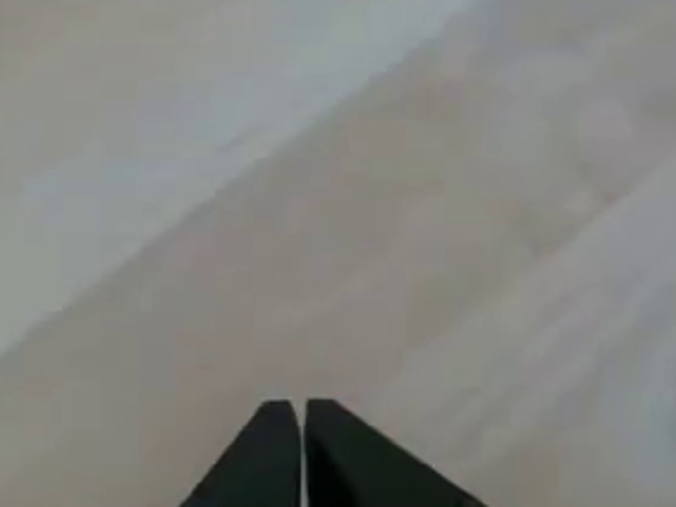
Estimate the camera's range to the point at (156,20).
About 15.1 cm.
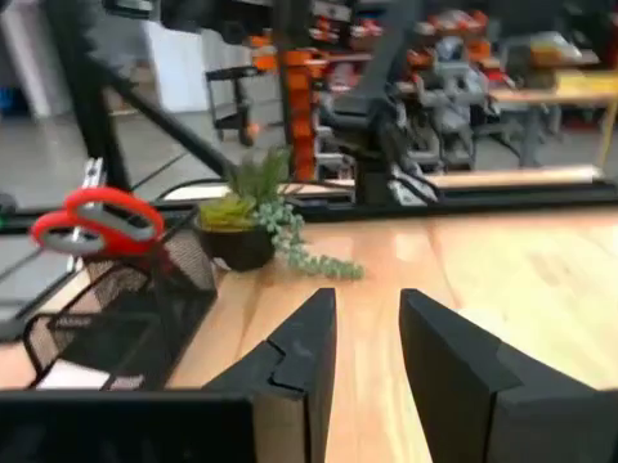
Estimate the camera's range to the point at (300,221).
About 46.6 cm.
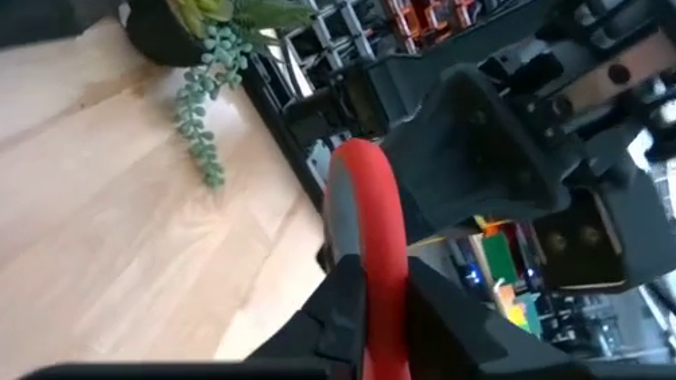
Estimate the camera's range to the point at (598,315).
About 395.7 cm.
